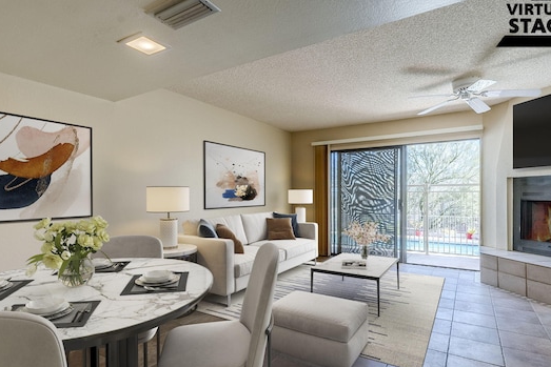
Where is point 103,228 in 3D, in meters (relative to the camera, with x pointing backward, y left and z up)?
(-1.50, 0.85, -0.23)

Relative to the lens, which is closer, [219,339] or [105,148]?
[219,339]

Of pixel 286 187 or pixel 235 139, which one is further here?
pixel 286 187

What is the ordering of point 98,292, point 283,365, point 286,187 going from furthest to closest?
point 286,187, point 283,365, point 98,292

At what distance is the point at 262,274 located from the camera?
1429 millimetres

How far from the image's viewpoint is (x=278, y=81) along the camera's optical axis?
352 centimetres

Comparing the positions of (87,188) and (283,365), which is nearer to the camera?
(283,365)

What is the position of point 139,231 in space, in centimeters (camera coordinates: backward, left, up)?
(-349, 157, -56)

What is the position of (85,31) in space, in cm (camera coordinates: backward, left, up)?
(-184, 114, 91)

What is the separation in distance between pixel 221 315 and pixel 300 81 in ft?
8.68

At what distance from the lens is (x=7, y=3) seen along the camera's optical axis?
1568 millimetres

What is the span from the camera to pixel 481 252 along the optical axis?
13.7ft

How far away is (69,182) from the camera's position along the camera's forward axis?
2826 millimetres

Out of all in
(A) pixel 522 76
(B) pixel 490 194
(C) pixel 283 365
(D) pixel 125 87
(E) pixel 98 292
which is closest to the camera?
(E) pixel 98 292

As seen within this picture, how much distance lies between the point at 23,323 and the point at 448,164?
670cm

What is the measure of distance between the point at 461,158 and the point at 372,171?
1.83 meters

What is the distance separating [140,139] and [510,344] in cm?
399

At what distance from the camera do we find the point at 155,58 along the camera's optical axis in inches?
87.4

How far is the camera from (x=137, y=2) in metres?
1.59

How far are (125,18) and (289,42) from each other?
98cm

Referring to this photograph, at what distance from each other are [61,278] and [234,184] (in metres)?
3.48

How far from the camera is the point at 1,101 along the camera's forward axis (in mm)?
2426

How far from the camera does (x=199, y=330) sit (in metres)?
1.51
